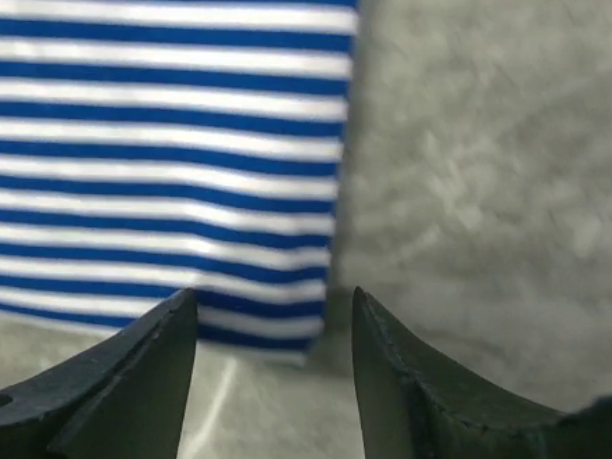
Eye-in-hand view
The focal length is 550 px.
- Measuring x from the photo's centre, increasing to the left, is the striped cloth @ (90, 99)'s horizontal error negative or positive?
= positive
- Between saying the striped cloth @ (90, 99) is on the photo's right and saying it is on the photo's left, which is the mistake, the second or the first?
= the first
